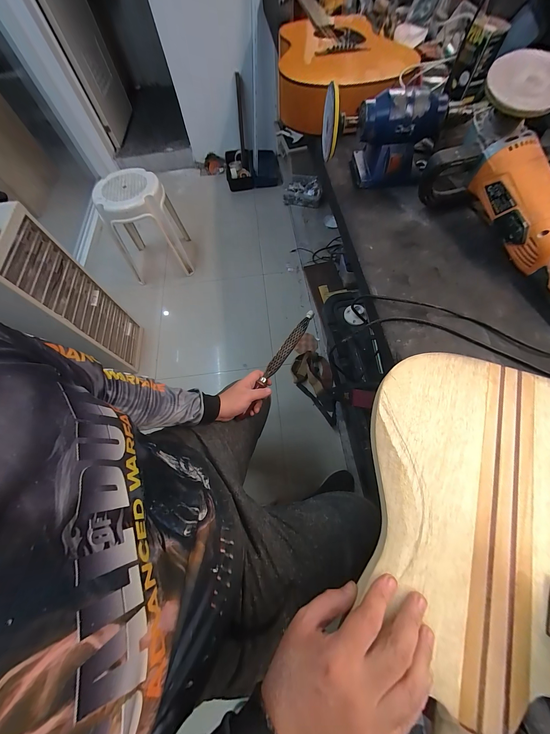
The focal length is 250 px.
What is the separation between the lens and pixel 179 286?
5.057ft

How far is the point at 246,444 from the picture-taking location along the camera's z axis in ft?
2.062

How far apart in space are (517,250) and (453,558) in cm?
50.3

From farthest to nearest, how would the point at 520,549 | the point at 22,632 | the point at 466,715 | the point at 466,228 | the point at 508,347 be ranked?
the point at 466,228 → the point at 508,347 → the point at 520,549 → the point at 466,715 → the point at 22,632

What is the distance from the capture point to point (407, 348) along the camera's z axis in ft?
1.391

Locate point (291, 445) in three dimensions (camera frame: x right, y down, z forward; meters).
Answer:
(0.073, 0.354, 1.128)

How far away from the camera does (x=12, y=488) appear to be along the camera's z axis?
0.534 ft

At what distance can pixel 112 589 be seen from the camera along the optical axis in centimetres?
18.9

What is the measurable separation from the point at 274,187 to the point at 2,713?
7.640 feet

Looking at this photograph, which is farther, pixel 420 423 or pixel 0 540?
pixel 420 423

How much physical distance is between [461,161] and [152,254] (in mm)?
1692

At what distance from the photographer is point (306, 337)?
129.8 centimetres

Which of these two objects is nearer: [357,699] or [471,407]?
[357,699]

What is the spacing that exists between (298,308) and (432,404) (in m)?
1.148

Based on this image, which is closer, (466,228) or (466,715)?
(466,715)

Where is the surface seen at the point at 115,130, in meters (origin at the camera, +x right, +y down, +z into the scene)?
(-1.134, -1.683, 1.770)

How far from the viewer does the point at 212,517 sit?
0.356m

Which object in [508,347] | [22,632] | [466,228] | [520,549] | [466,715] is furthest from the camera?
[466,228]

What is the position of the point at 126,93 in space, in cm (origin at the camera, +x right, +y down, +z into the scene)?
(-107.5, -198.0, 180.3)

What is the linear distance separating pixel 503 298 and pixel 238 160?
7.447 feet

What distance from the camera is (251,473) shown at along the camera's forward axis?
3.479 ft

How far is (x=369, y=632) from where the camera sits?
23.0 centimetres

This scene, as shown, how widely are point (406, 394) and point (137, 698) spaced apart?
1.273 ft
